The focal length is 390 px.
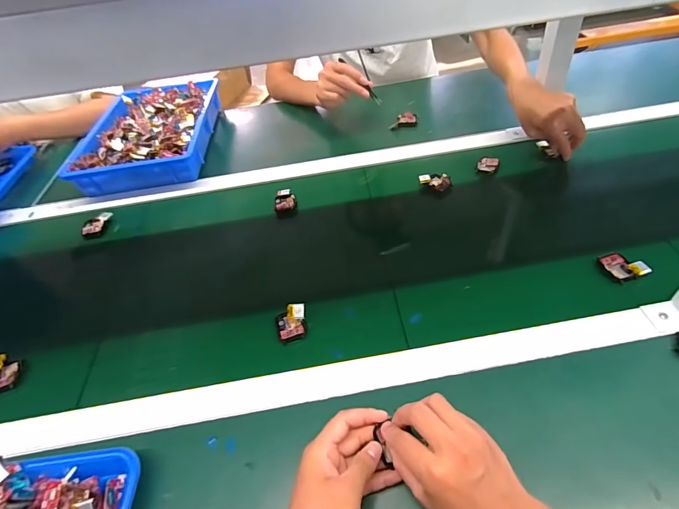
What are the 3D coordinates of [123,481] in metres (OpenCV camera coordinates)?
(-0.210, 0.223, 0.411)

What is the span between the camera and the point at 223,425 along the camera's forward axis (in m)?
0.450

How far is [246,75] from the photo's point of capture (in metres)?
2.279

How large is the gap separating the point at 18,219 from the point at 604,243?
1.042 metres

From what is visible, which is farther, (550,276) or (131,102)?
(131,102)

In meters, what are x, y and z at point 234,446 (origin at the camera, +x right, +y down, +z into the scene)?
(-0.111, 0.206, 0.439)

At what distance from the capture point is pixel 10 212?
2.534ft

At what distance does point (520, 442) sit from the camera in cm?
39.6

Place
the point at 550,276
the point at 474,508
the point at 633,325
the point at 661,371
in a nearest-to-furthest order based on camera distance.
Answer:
the point at 474,508 → the point at 661,371 → the point at 633,325 → the point at 550,276

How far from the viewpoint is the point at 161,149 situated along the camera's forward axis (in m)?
0.763

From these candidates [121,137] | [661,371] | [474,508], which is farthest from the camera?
[121,137]

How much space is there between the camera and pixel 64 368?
0.544 m

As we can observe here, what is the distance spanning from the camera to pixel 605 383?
0.406 metres

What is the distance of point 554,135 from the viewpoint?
2.067ft

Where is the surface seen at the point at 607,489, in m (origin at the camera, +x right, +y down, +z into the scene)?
(0.253, 0.220, 0.352)

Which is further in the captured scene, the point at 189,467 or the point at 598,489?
the point at 189,467

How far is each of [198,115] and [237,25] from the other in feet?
2.293

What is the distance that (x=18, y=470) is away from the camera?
1.422 feet

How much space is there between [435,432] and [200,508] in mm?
255

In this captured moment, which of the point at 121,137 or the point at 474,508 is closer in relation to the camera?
the point at 474,508

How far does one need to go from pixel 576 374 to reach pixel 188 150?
2.350ft

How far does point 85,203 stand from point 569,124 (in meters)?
0.882

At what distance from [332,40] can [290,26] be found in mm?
23
